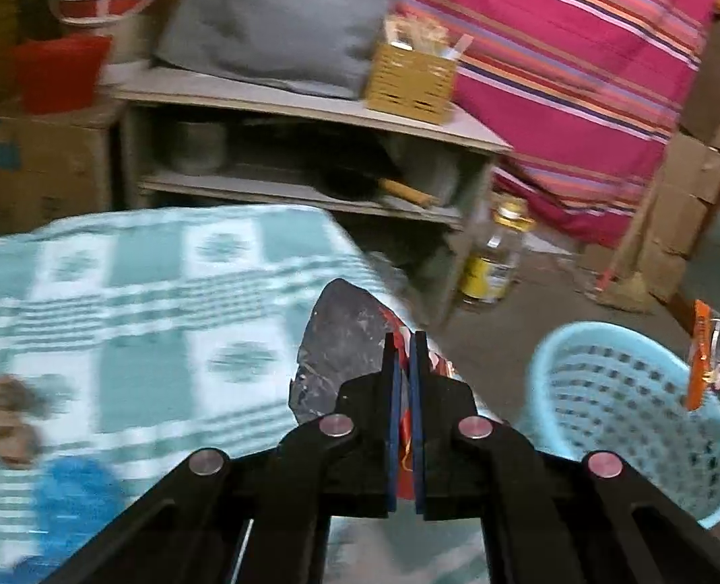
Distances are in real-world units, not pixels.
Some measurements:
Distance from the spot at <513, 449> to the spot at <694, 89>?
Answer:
1.892 meters
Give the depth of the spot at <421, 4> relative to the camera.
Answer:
0.856 meters
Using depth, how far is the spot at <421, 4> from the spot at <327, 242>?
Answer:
0.795 meters
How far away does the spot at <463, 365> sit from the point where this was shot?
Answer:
1.061 meters
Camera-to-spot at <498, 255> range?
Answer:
1.162 meters
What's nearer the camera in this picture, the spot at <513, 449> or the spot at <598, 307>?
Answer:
the spot at <513, 449>
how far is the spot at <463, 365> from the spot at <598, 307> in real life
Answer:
0.721 meters
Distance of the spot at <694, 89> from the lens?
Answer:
1.136 meters
